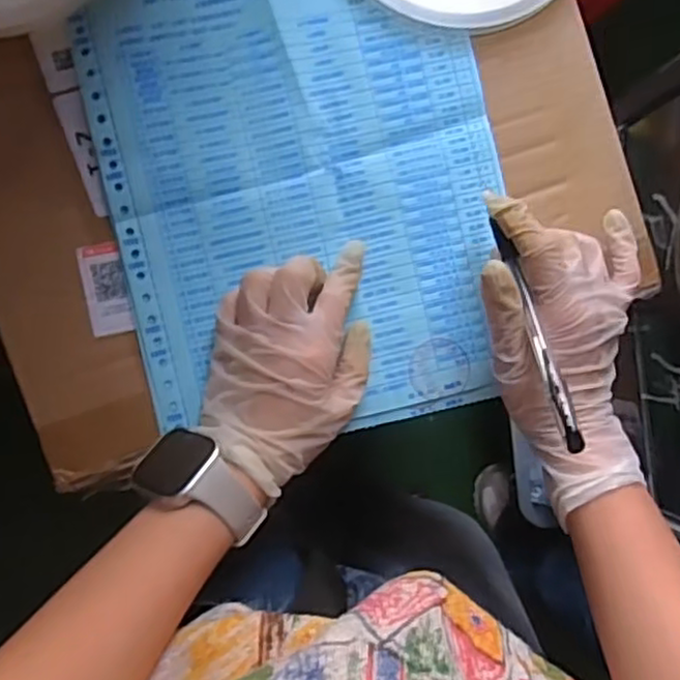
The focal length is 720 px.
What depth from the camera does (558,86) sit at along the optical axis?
17.53 inches

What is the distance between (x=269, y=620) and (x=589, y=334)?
8.54 inches

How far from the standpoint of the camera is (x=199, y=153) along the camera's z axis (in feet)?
1.36

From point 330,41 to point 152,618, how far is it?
0.33 meters

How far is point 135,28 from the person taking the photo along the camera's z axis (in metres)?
0.41

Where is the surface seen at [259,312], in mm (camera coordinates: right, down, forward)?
(-42, -14, 381)

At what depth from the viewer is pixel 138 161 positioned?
0.41 m

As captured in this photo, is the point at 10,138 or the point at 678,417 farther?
the point at 678,417

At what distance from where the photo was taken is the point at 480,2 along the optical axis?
0.43 meters

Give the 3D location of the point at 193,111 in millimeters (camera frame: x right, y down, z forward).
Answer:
(-84, -130, 416)

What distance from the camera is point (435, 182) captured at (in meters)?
0.43

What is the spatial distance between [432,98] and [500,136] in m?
0.05

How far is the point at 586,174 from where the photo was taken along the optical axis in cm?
44.4

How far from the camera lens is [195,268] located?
41.6cm

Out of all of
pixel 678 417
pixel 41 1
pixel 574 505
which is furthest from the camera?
pixel 678 417

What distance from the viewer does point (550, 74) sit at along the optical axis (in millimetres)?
445

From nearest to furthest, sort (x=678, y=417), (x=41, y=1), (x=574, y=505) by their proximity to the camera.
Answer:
(x=574, y=505) → (x=41, y=1) → (x=678, y=417)

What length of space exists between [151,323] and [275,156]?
0.394ft

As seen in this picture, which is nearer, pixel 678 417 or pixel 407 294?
pixel 407 294

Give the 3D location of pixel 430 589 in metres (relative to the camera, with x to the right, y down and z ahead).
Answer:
(0.040, 0.111, 0.312)

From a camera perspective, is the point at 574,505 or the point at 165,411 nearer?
the point at 574,505

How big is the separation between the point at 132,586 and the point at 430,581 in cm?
13.3

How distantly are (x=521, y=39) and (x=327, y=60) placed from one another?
122 millimetres
